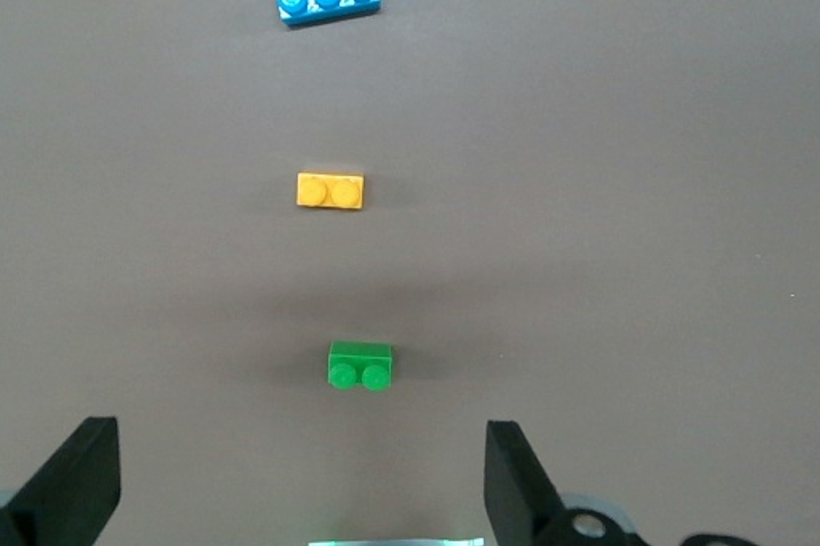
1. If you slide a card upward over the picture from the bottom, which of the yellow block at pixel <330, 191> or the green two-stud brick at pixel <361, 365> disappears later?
the yellow block
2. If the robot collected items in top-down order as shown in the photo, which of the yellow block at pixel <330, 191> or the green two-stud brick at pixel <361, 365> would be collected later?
the green two-stud brick
